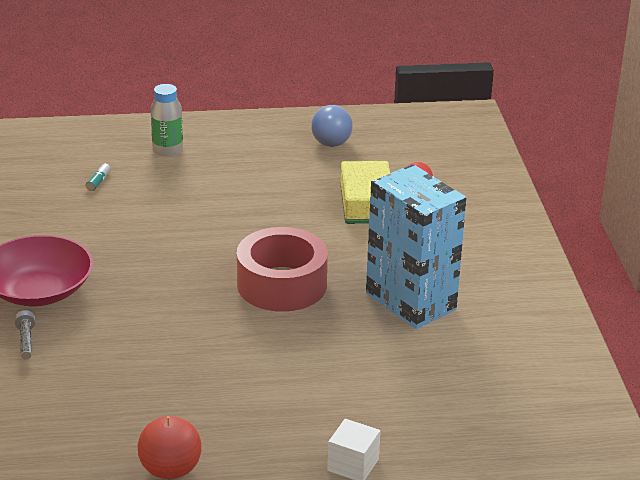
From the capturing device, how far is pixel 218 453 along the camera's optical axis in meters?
1.552

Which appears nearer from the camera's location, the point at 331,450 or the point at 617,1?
the point at 331,450

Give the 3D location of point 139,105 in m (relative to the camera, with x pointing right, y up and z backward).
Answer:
(-0.482, 0.359, -4.010)

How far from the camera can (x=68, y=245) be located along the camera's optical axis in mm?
1815

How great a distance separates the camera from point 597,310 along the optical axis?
10.754ft

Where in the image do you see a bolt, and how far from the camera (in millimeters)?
(25, 328), 1695 millimeters

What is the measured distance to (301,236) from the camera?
1.807 m

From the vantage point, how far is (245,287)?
176.6 centimetres

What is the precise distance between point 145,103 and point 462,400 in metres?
2.526

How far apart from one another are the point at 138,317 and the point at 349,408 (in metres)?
0.289

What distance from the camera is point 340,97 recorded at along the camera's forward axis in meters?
4.071

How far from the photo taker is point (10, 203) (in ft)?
6.380

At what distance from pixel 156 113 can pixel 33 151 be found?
0.600 feet

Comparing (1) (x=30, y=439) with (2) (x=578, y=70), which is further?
(2) (x=578, y=70)

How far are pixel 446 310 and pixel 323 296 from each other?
0.485 feet

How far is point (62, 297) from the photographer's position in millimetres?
1735

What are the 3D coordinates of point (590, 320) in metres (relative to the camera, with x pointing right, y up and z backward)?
(0.317, -0.094, -1.758)
